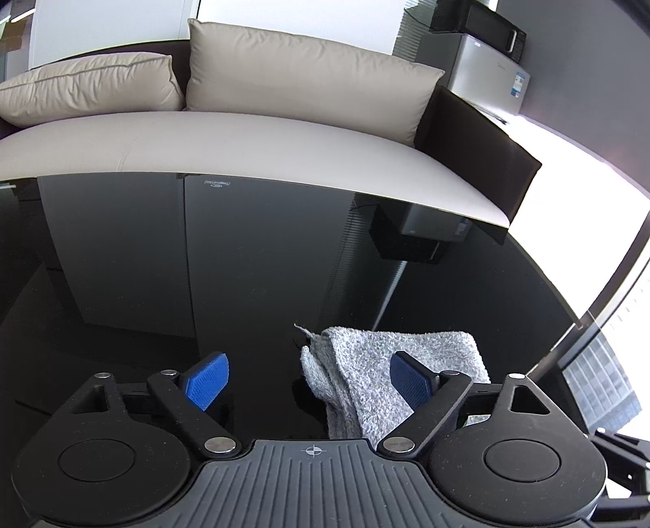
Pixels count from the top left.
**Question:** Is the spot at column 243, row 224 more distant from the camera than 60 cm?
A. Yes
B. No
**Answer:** B

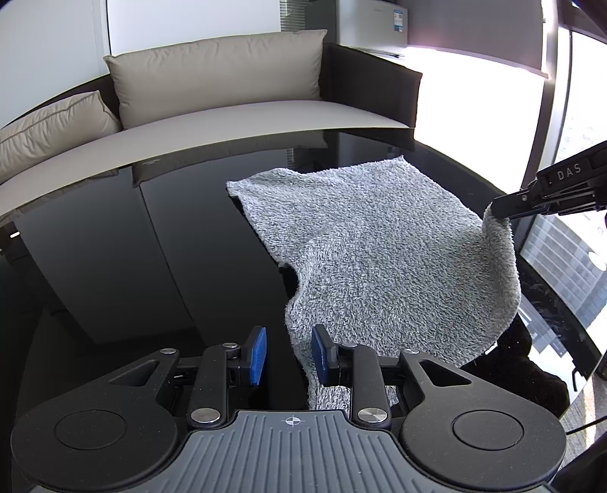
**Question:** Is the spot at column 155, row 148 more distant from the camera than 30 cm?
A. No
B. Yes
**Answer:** B

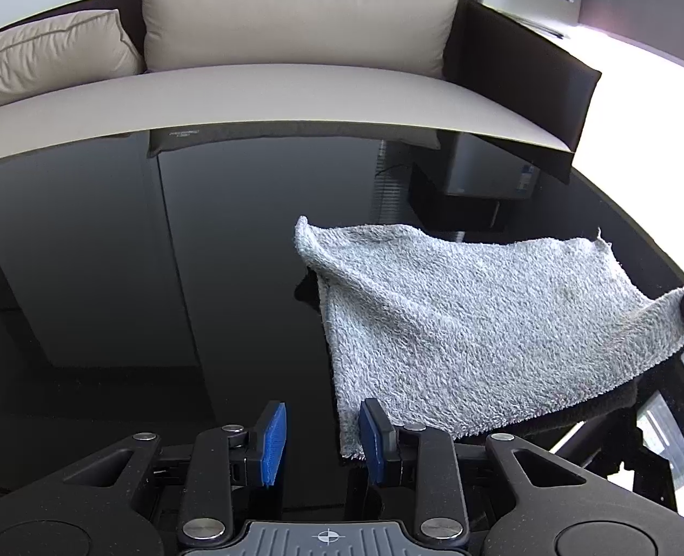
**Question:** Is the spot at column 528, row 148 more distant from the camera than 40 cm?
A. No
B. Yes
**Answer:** B

